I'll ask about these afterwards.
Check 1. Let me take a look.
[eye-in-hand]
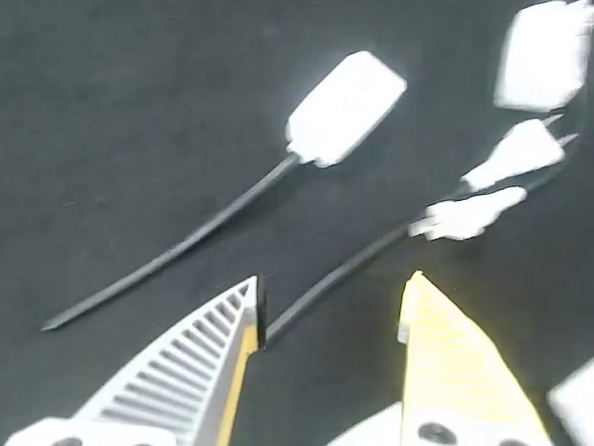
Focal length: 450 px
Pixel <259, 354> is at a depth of 19.5 centimeters.
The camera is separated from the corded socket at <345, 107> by 20.8 centimeters.
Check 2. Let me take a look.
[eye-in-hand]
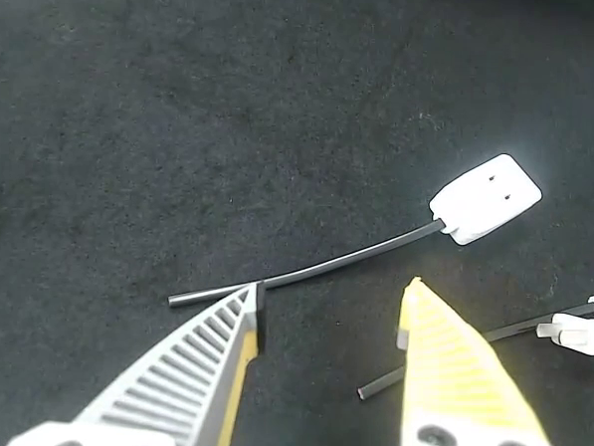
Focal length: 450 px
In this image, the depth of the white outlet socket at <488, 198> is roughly 21.7 centimeters.
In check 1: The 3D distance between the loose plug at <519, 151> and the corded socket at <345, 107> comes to 9.1 centimeters.
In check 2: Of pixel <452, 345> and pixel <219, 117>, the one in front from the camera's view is pixel <452, 345>.
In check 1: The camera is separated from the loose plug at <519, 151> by 22.6 centimeters.
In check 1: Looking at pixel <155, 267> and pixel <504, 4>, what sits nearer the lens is pixel <155, 267>.
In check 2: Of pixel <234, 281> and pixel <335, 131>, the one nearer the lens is pixel <234, 281>.
